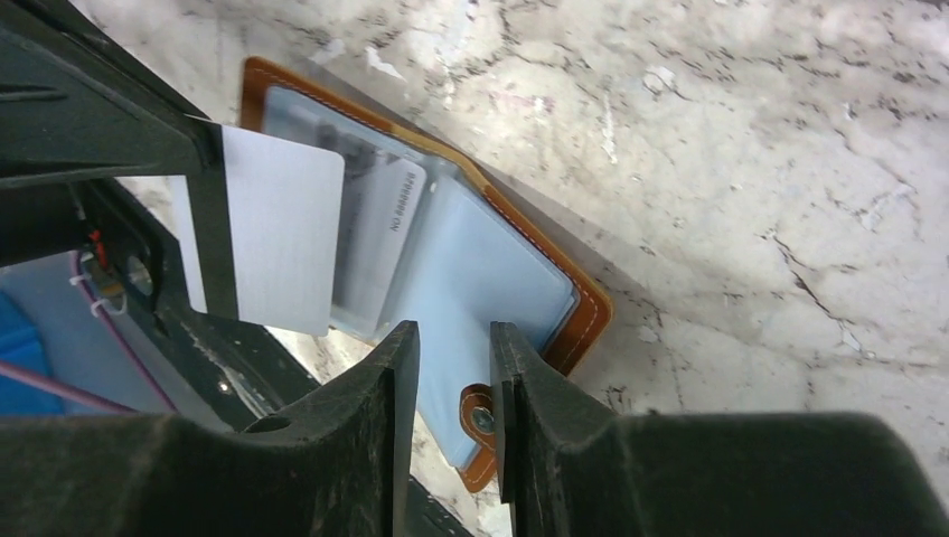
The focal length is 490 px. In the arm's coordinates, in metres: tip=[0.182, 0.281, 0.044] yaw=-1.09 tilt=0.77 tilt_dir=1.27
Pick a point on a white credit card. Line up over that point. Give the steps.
White credit card: pixel (255, 235)
Spot straight below the gripper: (492, 307)
Offset right in the picture ~ -0.069 m
Offset up in the picture ~ 0.025 m
Picture right, in the arm's axes = (cos(yaw), sin(yaw)) = (cos(-1.09), sin(-1.09)) = (0.462, -0.887)
Picture up, in the arm's axes = (-sin(yaw), cos(yaw)) = (0.887, 0.462)
Move = offset right * picture right + offset up * picture up = -0.069 * (0.462, -0.887) + 0.025 * (0.887, 0.462) = (-0.010, 0.073) m
Goal = tip + move = (0.182, 0.281) + (-0.010, 0.073) = (0.172, 0.354) m
Distance to move = sqrt((-0.010)**2 + 0.073**2) = 0.074 m
Lined up already (within 0.02 m)? 0.074 >= 0.02, so no
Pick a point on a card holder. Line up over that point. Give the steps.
Card holder: pixel (459, 267)
Spot straight below the gripper: (492, 307)
Offset right in the picture ~ -0.015 m
Offset up in the picture ~ 0.011 m
Picture right, in the arm's axes = (cos(yaw), sin(yaw)) = (cos(-1.09), sin(-1.09)) = (0.462, -0.887)
Picture up, in the arm's axes = (-sin(yaw), cos(yaw)) = (0.887, 0.462)
Move = offset right * picture right + offset up * picture up = -0.015 * (0.462, -0.887) + 0.011 * (0.887, 0.462) = (0.003, 0.018) m
Goal = tip + move = (0.182, 0.281) + (0.003, 0.018) = (0.185, 0.299) m
Distance to move = sqrt(0.003**2 + 0.018**2) = 0.018 m
Lined up already (within 0.02 m)? 0.018 < 0.02, so yes
